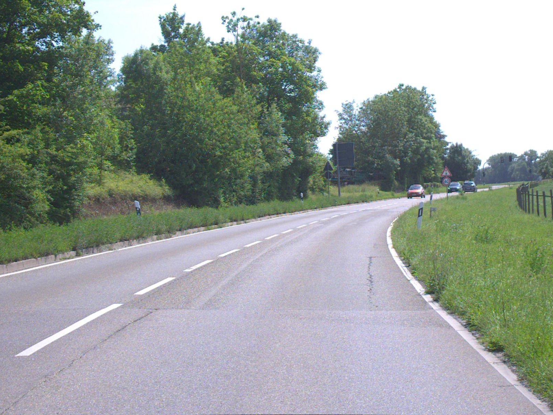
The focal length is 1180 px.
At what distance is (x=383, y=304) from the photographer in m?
15.0

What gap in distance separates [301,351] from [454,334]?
1.97 meters

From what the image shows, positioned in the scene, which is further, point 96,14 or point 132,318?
point 96,14

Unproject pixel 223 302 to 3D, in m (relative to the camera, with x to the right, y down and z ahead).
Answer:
(-0.68, 1.21, 15.20)

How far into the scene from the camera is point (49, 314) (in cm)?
1366

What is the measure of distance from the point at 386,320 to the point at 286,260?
1035cm

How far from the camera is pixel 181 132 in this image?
200 ft

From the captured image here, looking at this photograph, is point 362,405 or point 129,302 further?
point 129,302

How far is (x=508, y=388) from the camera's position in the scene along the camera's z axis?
880 cm

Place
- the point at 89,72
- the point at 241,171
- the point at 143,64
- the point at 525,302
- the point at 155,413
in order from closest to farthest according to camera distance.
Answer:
the point at 155,413
the point at 525,302
the point at 89,72
the point at 143,64
the point at 241,171

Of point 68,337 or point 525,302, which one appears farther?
point 525,302

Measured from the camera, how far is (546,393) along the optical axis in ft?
27.5

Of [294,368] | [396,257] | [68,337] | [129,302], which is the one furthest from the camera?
[396,257]

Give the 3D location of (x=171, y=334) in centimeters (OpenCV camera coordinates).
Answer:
(-104, 126, 1181)

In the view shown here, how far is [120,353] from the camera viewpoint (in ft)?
34.2

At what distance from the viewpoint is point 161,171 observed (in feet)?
205

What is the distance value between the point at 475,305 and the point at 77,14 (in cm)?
3107

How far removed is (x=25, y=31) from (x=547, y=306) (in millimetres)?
35030

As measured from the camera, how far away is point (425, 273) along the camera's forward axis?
1987 centimetres

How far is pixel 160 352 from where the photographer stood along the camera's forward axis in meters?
10.7

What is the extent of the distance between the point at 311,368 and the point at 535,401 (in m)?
2.10

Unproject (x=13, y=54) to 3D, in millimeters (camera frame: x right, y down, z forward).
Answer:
(-9116, -5256, 41127)

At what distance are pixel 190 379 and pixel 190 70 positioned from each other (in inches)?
2116
